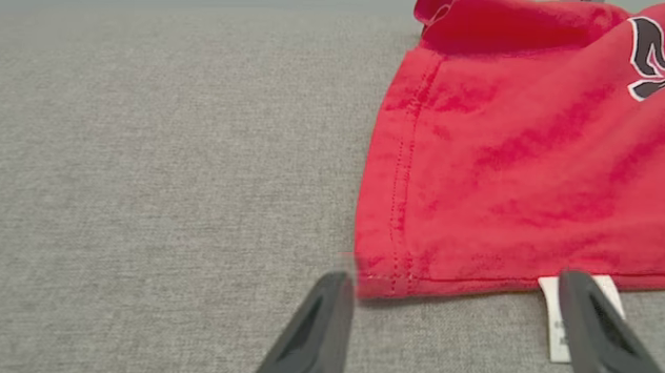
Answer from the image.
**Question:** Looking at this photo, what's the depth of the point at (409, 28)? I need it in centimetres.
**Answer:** 36.4 centimetres

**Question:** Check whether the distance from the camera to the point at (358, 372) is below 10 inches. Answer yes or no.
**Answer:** yes

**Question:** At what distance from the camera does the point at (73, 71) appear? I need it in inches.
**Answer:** 12.6 inches

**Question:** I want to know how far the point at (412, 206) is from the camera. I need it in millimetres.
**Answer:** 190 millimetres

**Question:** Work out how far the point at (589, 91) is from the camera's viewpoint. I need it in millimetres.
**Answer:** 247 millimetres

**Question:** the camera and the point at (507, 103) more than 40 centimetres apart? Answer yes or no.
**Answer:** no

